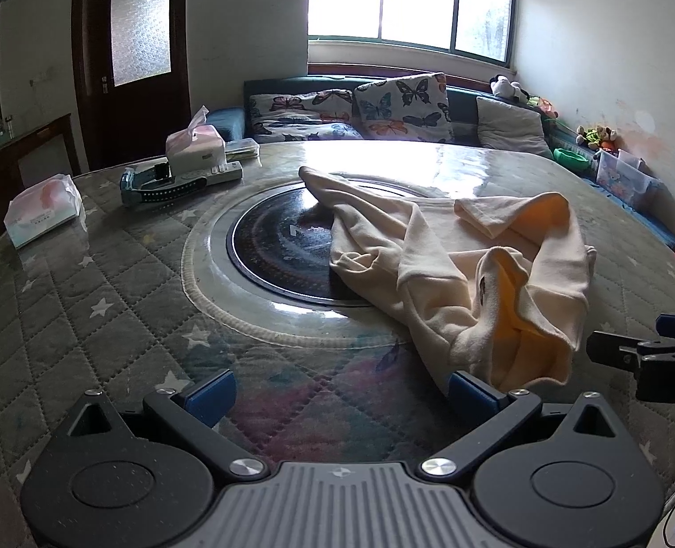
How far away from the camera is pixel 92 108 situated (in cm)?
170.8

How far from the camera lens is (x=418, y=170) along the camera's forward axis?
1.627 ft

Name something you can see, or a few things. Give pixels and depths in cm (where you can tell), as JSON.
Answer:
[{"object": "round dark hob", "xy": [279, 251], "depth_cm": 30.5}, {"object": "storage box", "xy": [621, 178]}, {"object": "tissue pack", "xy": [44, 209]}, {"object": "cream hooded garment", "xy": [452, 265]}]

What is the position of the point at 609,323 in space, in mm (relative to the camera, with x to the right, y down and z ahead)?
(254, 42, 227)

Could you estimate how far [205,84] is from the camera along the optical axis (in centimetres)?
177.2

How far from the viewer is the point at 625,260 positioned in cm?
31.8

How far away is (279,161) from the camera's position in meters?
0.508

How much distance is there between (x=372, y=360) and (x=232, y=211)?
0.833ft

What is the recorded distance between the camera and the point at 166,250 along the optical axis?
0.979 ft

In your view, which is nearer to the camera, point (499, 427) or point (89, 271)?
point (499, 427)

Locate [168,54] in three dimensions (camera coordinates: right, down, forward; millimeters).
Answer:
(-1254, -1656, 1802)

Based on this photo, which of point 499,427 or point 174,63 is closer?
point 499,427

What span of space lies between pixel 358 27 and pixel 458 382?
3119mm

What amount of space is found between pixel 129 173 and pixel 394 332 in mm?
403

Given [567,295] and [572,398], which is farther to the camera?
[567,295]

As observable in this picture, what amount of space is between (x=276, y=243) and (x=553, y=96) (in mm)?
3118

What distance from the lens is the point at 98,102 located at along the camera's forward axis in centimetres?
174.2

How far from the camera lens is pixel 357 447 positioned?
6.08 inches
